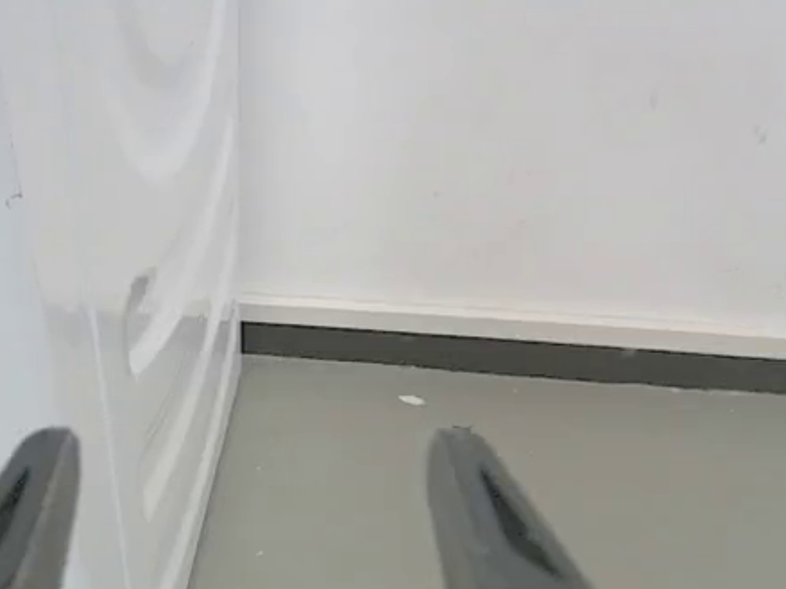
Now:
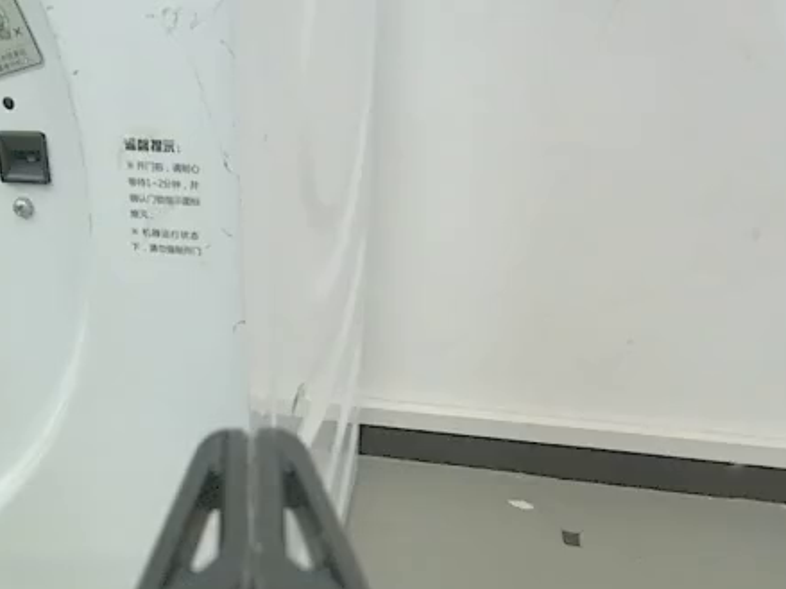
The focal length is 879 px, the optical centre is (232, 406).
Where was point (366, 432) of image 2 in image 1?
[248, 329]
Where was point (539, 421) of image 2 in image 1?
[430, 312]
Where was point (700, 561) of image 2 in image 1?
[593, 452]
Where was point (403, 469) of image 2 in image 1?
[290, 368]
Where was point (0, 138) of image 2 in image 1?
out of view
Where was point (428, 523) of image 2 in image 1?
[315, 425]
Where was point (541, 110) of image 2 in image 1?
out of view
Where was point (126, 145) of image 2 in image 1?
out of view
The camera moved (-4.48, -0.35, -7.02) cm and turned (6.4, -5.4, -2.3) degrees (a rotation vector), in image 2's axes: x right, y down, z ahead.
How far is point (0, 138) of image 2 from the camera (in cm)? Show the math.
Same point in image 1: out of view, so can't triangulate
Estimated depth ~ 37.0 cm
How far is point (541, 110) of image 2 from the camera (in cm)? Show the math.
Same point in image 1: out of view, so can't triangulate
Estimated depth ~ 77.1 cm
